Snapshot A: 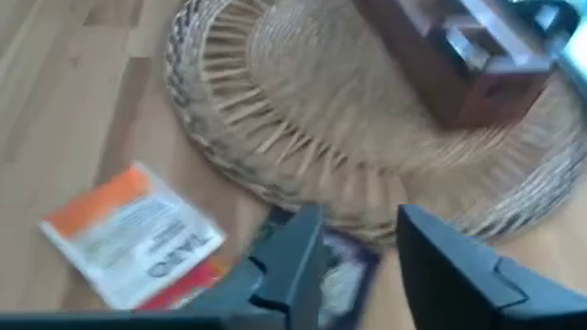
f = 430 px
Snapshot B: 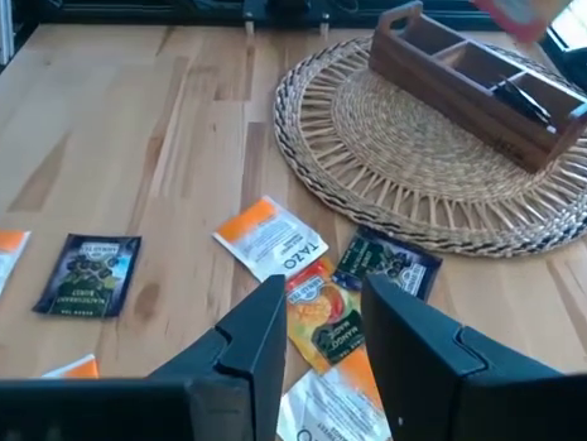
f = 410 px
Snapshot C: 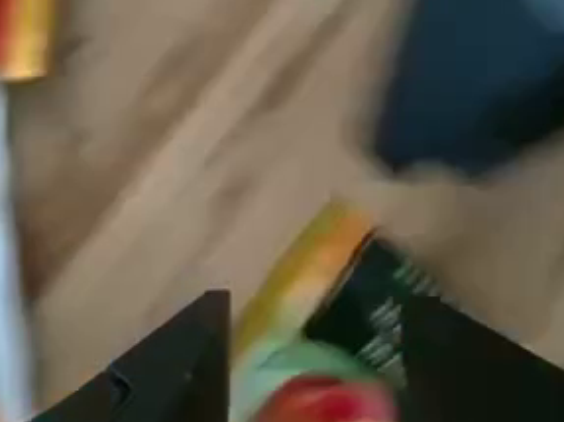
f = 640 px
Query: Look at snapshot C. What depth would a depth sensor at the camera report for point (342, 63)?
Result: about 125 mm
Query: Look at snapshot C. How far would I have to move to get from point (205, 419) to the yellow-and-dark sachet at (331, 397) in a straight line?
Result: about 45 mm
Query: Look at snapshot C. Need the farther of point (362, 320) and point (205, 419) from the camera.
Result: point (362, 320)
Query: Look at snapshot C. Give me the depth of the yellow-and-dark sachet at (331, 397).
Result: about 119 mm
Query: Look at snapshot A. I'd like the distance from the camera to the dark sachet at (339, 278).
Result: about 243 mm
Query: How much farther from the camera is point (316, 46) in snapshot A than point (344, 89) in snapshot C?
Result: 257 mm
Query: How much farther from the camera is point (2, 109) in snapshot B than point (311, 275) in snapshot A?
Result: 382 mm
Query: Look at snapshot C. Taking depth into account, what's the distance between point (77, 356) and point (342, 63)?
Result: about 73 mm
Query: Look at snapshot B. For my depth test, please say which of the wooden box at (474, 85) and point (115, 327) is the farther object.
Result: the wooden box at (474, 85)
